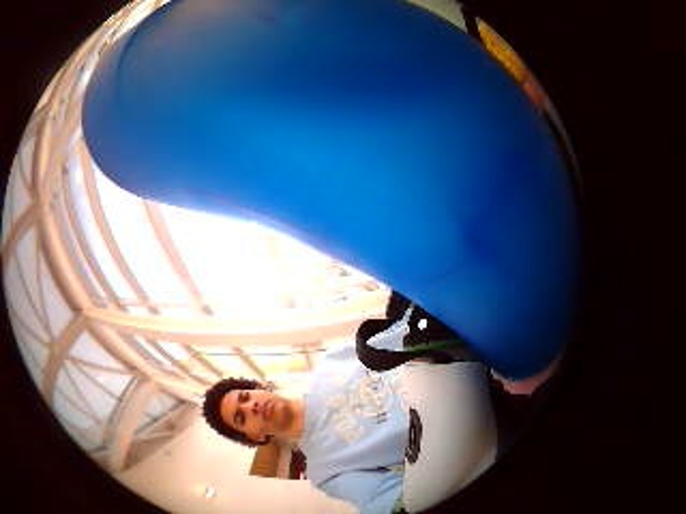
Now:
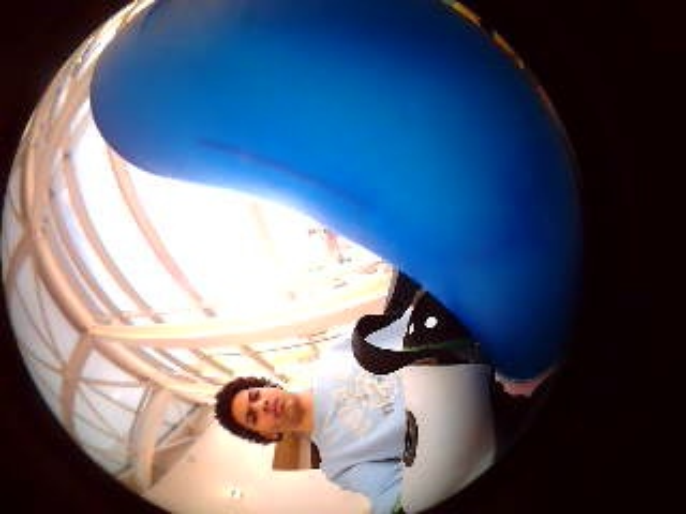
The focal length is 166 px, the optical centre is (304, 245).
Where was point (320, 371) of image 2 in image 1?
[314, 377]
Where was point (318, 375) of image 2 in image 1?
[311, 381]
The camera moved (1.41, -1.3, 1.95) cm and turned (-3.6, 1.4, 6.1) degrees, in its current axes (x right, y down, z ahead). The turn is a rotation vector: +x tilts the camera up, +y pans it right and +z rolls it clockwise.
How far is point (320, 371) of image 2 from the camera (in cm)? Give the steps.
Same point in image 1: (314, 377)
Lens distortion: too large to triangulate
Depth ≈ 46.6 cm
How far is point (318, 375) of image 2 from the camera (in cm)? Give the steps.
Same point in image 1: (311, 381)
Lens distortion: too large to triangulate
Depth ≈ 45.2 cm
